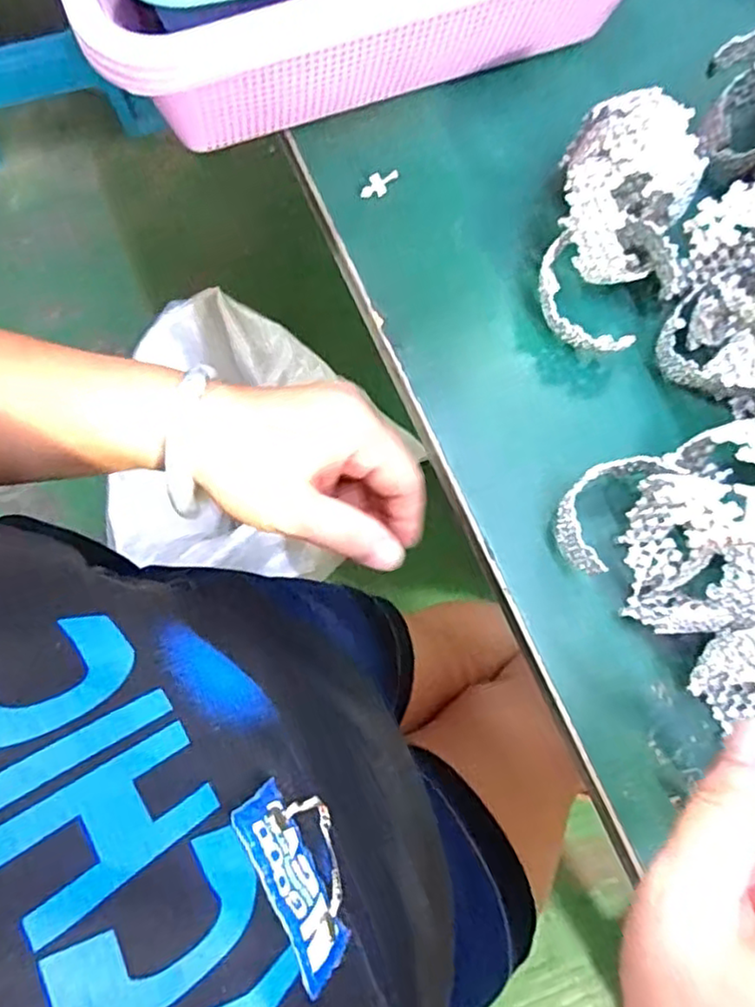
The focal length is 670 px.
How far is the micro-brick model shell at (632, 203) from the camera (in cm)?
31.7
